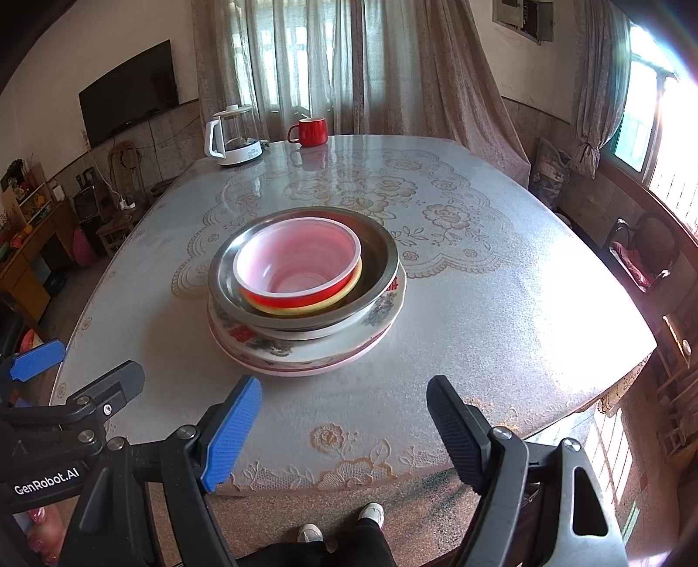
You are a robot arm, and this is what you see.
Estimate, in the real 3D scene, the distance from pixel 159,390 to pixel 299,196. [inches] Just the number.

15.9

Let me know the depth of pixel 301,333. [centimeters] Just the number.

21.6

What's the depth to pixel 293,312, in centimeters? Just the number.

20.4

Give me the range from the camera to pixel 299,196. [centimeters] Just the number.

47.4

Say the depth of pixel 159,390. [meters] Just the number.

0.219

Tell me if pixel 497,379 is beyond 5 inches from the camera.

yes

